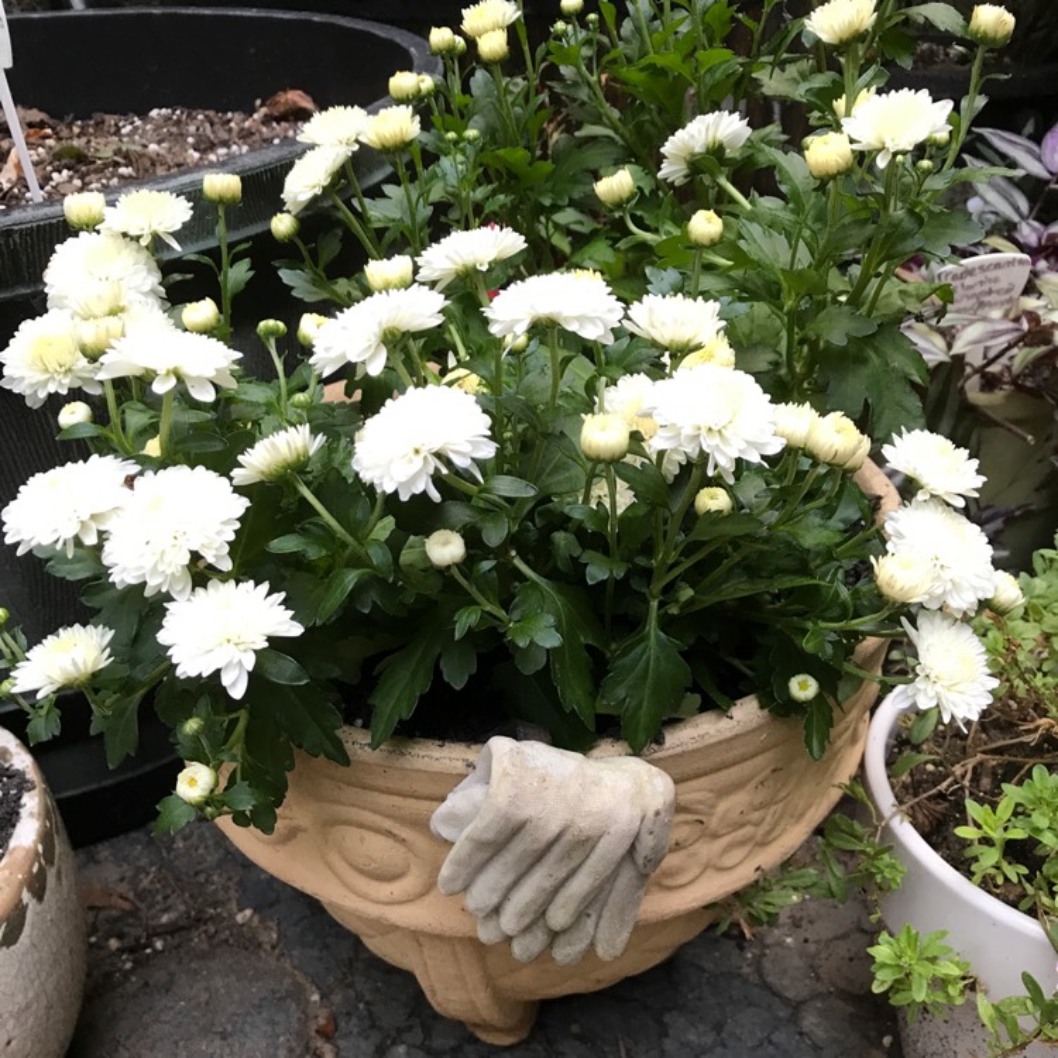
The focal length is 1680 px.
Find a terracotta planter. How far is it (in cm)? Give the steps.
Pixel: (440, 940)
Edge pixels: (271, 872), (858, 765)
Apparent span = sqrt((858 - 271)^2 + (872 - 765)^2) = 597 px
True span ≈ 32.2 cm
Distance from the camera = focal length * true span / apparent span = 1680 * 32.2 / 597 = 90.6 cm
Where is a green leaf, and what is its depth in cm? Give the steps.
Pixel: (645, 683)
Edge pixels: (632, 751), (656, 624)
Apparent span = sqrt((656 - 632)^2 + (751 - 624)^2) = 129 px
True span ≈ 6.4 cm
Distance from the camera = focal length * true span / apparent span = 1680 * 6.4 / 129 = 83.3 cm
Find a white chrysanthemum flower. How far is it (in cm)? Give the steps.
Pixel: (172, 529)
Edge pixels: (110, 579), (230, 483)
Apparent span = sqrt((230 - 110)^2 + (579 - 483)^2) = 154 px
True span ≈ 7.0 cm
Distance from the camera = focal length * true span / apparent span = 1680 * 7.0 / 154 = 76.4 cm
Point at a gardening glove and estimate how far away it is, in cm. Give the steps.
Pixel: (555, 847)
Edge pixels: (445, 861), (667, 838)
Apparent span = sqrt((667 - 445)^2 + (861 - 838)^2) = 223 px
True span ≈ 10.6 cm
Distance from the camera = focal length * true span / apparent span = 1680 * 10.6 / 223 = 79.9 cm
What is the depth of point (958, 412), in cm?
127.7
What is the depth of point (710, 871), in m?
0.910
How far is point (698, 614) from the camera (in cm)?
89.0
